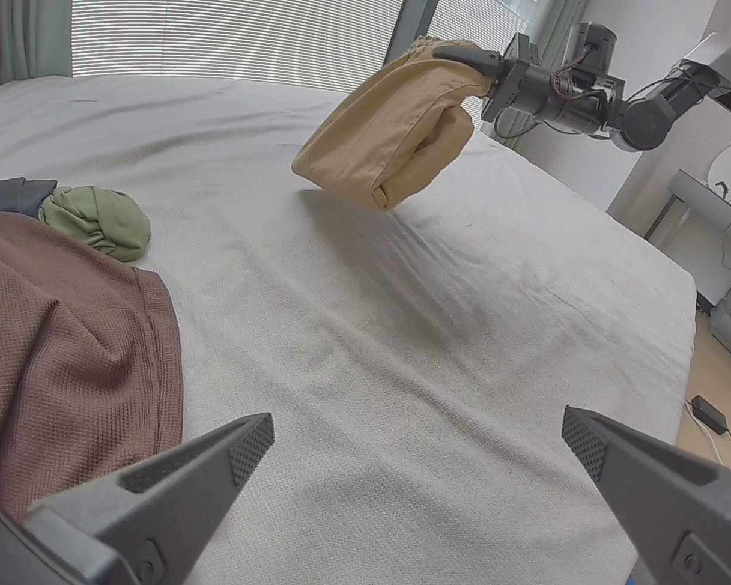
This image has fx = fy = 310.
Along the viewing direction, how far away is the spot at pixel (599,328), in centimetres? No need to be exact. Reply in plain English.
The camera sees the spot at pixel (599,328) at a depth of 39 cm.

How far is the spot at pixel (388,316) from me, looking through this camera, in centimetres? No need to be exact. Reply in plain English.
Seen from the camera, the spot at pixel (388,316) lies at a depth of 32 cm.

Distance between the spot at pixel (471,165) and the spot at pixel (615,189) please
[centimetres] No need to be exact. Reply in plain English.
In the real scene, the spot at pixel (471,165) and the spot at pixel (615,189) are separated by 148 cm, point to point.

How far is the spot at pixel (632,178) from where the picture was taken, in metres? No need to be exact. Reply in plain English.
Along the camera's viewing axis, the spot at pixel (632,178) is 1.47 m out.

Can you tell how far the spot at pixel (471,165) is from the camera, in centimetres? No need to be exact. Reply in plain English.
The range from the camera to the spot at pixel (471,165) is 80 cm.

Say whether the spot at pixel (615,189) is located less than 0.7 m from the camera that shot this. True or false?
False

